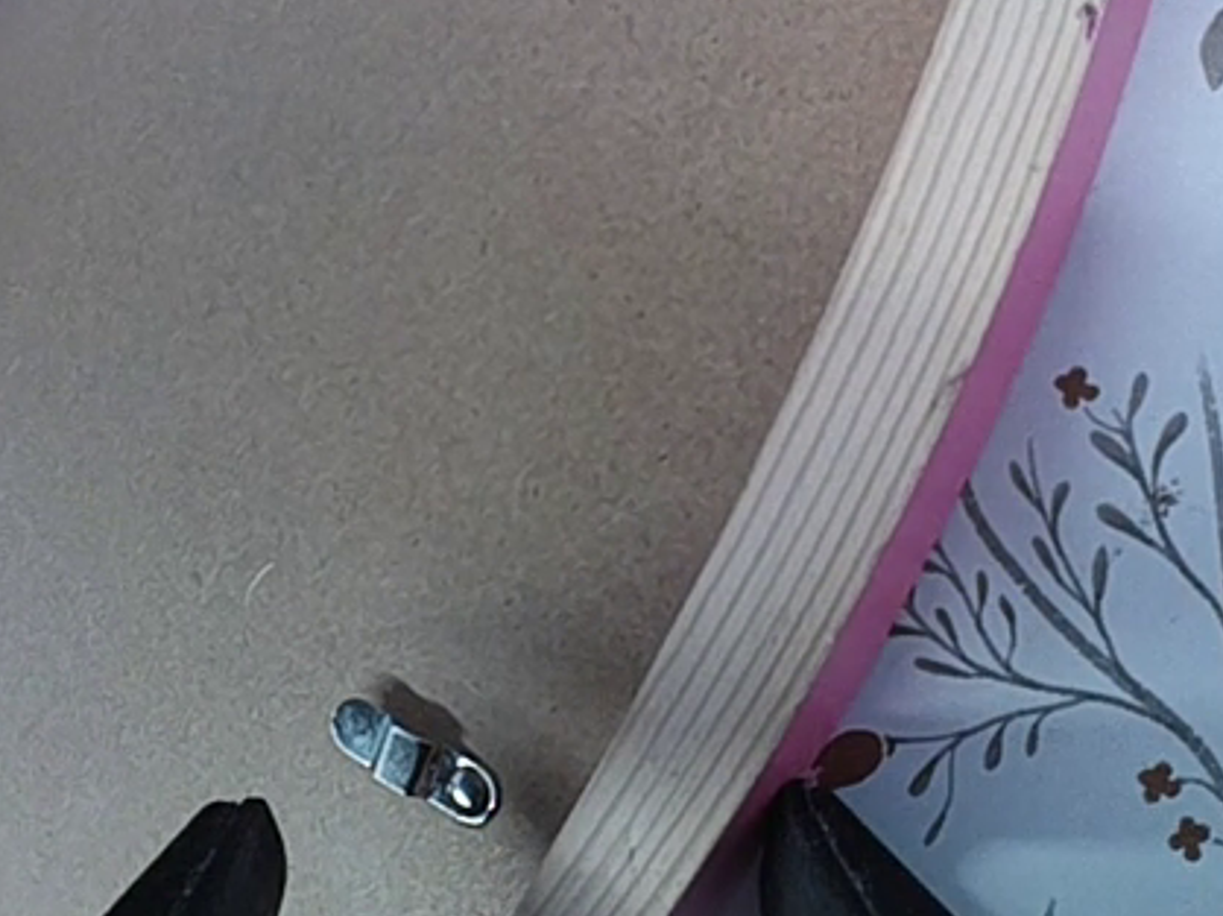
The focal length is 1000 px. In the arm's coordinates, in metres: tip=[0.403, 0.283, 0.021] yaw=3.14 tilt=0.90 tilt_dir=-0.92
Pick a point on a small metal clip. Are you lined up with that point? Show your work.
Small metal clip: at (449, 779)
Where the gripper would land if lowered straight down: (543, 838)
Gap right in the picture ≈ -0.019 m
Gap up in the picture ≈ 0.003 m
Picture right, in the arm's axes = (cos(yaw), sin(yaw)) = (cos(3.14), sin(3.14)) = (-1.000, 0.002)
Picture up, in the arm's axes = (-sin(yaw), cos(yaw)) = (-0.002, -1.000)
Move = gap right * picture right + gap up * picture up = -0.019 * (-1.000, 0.002) + 0.003 * (-0.002, -1.000) = (0.019, -0.003) m
Target = tip + move = (0.403, 0.283) + (0.019, -0.003) = (0.422, 0.280) m
Length of the move = sqrt(0.019^2 + (-0.003)^2) = 0.019 m
Lined up (within 0.02 m)? 0.019 < 0.02, so yes
